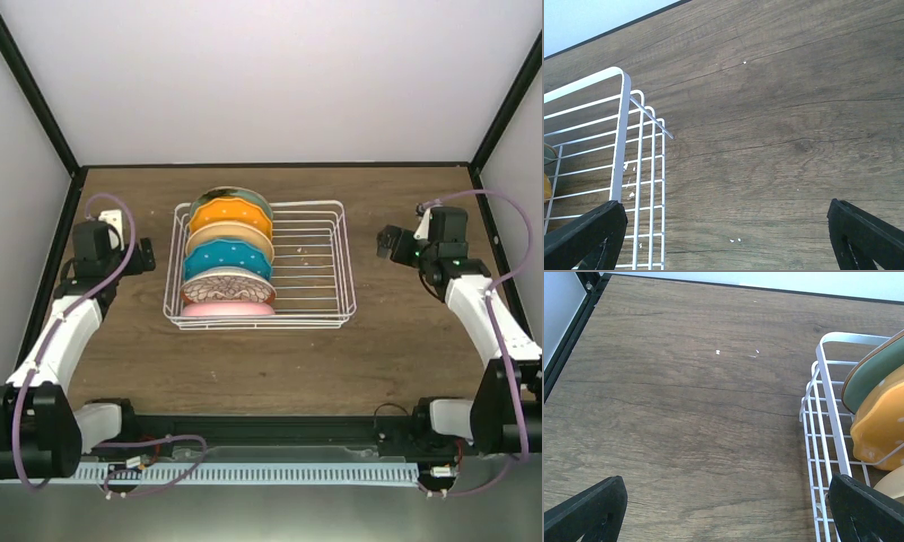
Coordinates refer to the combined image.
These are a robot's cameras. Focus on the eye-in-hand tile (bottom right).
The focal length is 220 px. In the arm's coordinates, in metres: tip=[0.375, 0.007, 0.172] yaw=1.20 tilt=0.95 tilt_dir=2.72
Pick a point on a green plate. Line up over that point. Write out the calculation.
Green plate: at (874, 370)
Where the gripper would land: (718, 515)
Offset right in the image ~ 0.136 m
Offset up in the image ~ 0.109 m
Image right, in the arm's axes = (cos(yaw), sin(yaw)) = (cos(1.20), sin(1.20)) = (0.362, 0.932)
Image up, in the arm's axes = (-sin(yaw), cos(yaw)) = (-0.932, 0.362)
Move = offset right * image right + offset up * image up = 0.136 * (0.362, 0.932) + 0.109 * (-0.932, 0.362) = (-0.052, 0.166) m
Target = tip + move = (0.375, 0.007) + (-0.052, 0.166) = (0.323, 0.173) m
Length of the move = sqrt((-0.052)**2 + 0.166**2) = 0.174 m
Already lined up (within 0.02 m)? 0.174 >= 0.02, so no
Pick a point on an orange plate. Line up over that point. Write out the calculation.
Orange plate: at (882, 424)
Where the gripper would land: (718, 515)
Offset right in the image ~ 0.153 m
Offset up in the image ~ 0.072 m
Image right, in the arm's axes = (cos(yaw), sin(yaw)) = (cos(1.20), sin(1.20)) = (0.362, 0.932)
Image up, in the arm's axes = (-sin(yaw), cos(yaw)) = (-0.932, 0.362)
Move = offset right * image right + offset up * image up = 0.153 * (0.362, 0.932) + 0.072 * (-0.932, 0.362) = (-0.012, 0.169) m
Target = tip + move = (0.375, 0.007) + (-0.012, 0.169) = (0.363, 0.176) m
Length of the move = sqrt((-0.012)**2 + 0.169**2) = 0.169 m
Already lined up (within 0.02 m)? 0.169 >= 0.02, so no
